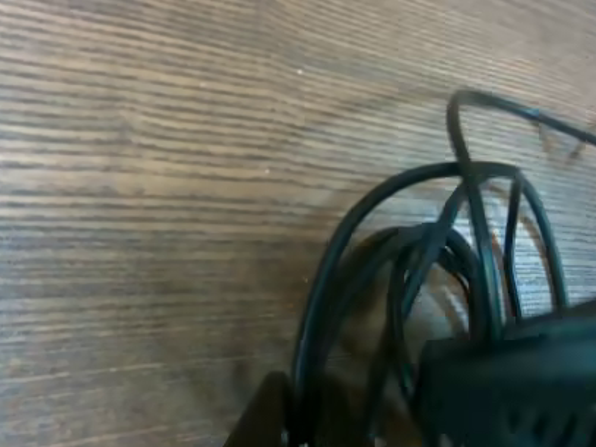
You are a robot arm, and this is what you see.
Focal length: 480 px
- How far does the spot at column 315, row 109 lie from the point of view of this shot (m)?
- 0.143 m, roughly.
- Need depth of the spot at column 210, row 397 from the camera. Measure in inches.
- Roughly 4.7 in from the viewpoint.
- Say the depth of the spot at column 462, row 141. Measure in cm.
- Approximately 16.9 cm.
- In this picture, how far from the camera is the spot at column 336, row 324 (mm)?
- Roughly 135 mm from the viewpoint.
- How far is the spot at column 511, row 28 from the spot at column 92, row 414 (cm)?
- Looks like 20.0 cm.
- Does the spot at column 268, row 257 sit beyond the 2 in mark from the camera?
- Yes.
